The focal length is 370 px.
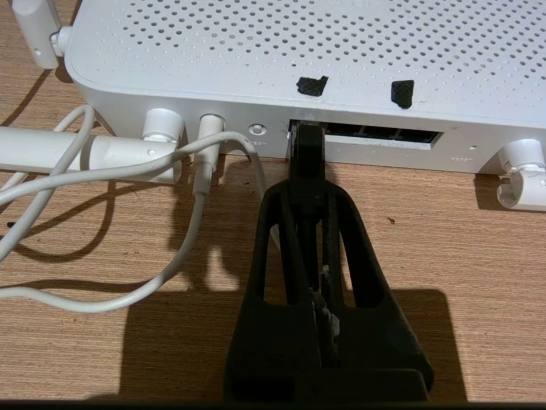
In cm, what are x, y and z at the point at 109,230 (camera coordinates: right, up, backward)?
(-6.0, -1.0, -13.7)

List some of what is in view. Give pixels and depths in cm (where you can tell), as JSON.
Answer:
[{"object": "router", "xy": [341, 62], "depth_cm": 13.1}, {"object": "thin white cord", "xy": [51, 183]}]

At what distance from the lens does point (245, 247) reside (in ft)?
0.449

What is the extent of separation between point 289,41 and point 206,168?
0.055 metres

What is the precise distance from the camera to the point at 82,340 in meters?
0.120

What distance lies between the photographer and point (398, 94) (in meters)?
0.127

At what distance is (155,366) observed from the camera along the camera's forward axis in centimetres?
11.8

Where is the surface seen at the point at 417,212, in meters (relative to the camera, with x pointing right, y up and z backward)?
(0.058, -0.003, -0.150)

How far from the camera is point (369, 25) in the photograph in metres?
0.140

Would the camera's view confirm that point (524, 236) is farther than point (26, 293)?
Yes

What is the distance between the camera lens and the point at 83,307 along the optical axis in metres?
0.105

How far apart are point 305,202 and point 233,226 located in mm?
39

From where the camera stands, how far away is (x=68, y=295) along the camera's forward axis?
12.6cm

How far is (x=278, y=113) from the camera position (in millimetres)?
128

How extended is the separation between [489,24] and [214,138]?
116mm

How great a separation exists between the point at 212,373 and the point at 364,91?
106mm
